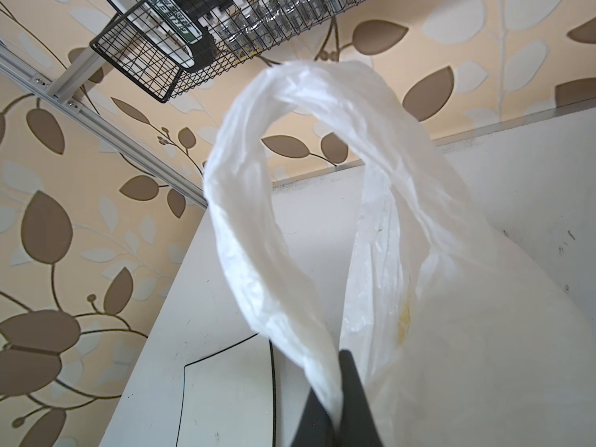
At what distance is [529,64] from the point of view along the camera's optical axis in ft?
1.15

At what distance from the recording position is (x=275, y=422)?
0.219 ft

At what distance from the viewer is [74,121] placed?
73.9 centimetres

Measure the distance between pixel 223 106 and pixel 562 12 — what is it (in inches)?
23.08

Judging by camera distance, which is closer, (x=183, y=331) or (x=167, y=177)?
(x=183, y=331)

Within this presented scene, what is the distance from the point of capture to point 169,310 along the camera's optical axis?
0.76 meters

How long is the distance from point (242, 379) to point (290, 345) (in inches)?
18.98

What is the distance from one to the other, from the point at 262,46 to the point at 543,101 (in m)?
0.45

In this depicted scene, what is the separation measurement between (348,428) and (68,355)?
0.85 metres

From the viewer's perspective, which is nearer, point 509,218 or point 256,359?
point 509,218

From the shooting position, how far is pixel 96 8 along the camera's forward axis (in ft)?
1.63

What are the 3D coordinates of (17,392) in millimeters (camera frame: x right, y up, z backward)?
(-546, -311, -635)

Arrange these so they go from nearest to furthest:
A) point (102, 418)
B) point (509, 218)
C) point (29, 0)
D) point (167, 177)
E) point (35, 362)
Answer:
1. point (509, 218)
2. point (29, 0)
3. point (35, 362)
4. point (102, 418)
5. point (167, 177)

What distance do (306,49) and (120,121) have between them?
549 millimetres

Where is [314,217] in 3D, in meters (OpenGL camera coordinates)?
(0.042, 0.014, -0.595)

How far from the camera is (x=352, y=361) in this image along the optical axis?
8.5 cm

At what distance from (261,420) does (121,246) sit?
587 mm

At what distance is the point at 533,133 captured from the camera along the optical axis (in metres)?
0.38

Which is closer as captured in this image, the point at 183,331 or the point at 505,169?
the point at 505,169

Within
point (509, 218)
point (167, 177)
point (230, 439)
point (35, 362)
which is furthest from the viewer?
point (167, 177)

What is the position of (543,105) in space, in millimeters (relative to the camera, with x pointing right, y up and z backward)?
(412, 185, -389)

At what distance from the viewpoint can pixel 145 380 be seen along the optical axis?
67.5 centimetres

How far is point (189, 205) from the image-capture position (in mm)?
953
